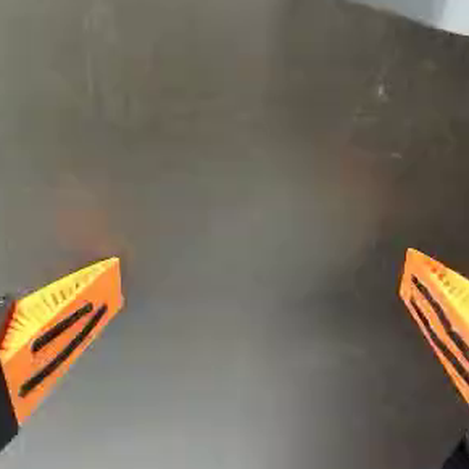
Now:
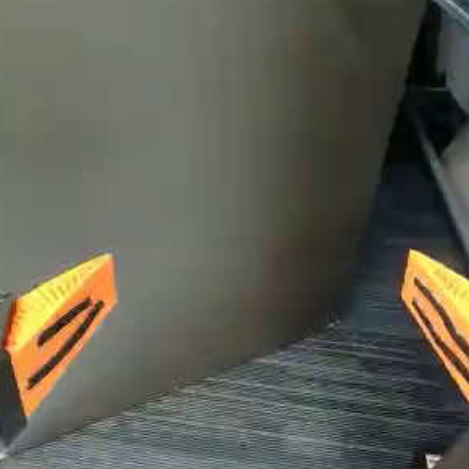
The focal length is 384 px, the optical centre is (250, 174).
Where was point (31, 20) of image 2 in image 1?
out of view
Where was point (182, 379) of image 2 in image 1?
out of view
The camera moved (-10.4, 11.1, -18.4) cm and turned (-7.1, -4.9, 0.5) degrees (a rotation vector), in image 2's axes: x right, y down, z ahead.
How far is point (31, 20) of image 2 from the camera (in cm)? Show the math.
Same point in image 1: out of view, so can't triangulate
Estimated depth ≈ 41.0 cm
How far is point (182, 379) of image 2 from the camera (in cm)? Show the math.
Same point in image 1: out of view, so can't triangulate
Estimated depth ≈ 95.8 cm
